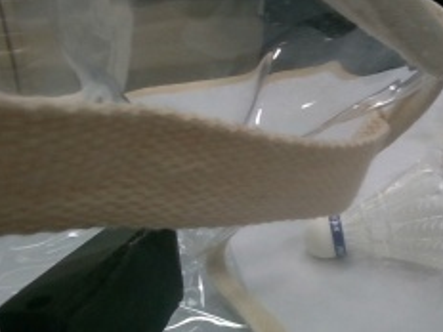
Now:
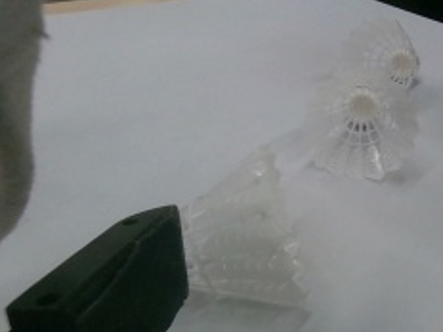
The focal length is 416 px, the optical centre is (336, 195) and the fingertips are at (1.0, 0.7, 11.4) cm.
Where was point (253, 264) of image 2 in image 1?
[428, 225]
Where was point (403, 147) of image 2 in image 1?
out of view
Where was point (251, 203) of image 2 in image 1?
[429, 186]
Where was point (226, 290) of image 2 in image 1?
[402, 251]
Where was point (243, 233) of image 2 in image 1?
[422, 205]
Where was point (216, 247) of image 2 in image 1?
[403, 215]
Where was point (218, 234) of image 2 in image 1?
[405, 207]
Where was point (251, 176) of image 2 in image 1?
[423, 172]
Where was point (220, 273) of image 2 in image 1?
[404, 233]
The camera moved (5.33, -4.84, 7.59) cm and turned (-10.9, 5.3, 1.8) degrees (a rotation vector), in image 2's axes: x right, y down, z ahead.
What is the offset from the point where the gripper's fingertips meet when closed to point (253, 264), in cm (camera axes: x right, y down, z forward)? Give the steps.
Same point in image 1: (428, 225)
Lens distortion: small
With the camera's turn undone = (428, 225) rotated by (10.9, -5.3, -1.8) degrees = (388, 143)
Disparity in x = 388 - 253 = 135 px
Pixels from centre = 388 - 336 = 52 px
Depth = (focal length * move right - pixels from centre * move ahead) / disparity = (416 * 5.33 - 52 * 7.59) / 135 = (2217.28 - 394.68) / 135 = 1822.6 / 135 = 13.5 cm
Right of the camera = (x - centre x) * depth / focal length = (253 - 336) * 13.5 / 416 = -2.7 cm
Down from the camera = (y - centre y) * depth / focal length = (264 - 195) * 13.5 / 416 = 2.2 cm
From the fingertips = (right, down, depth) - fingertips = (-2.7, 2.2, 13.5) - (1.0, 0.7, 11.4) = (-3.7, 1.5, 2.1) cm
If I closed now, would that point be between the fingertips? no
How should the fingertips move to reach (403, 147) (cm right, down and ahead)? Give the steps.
Same point in image 1: out of view, so can't triangulate
Depth: about 23.6 cm
Right of the camera = (x - centre x) * depth / focal length = (403 - 336) * 23.6 / 416 = 3.8 cm
Down from the camera = (y - centre y) * depth / focal length = (147 - 195) * 23.6 / 416 = -2.7 cm
From the fingertips = (right, down, depth) - fingertips = (3.8, -2.7, 23.6) - (1.0, 0.7, 11.4) = (2.8, -3.4, 12.2) cm
If I closed now, would that point be between the fingertips? no
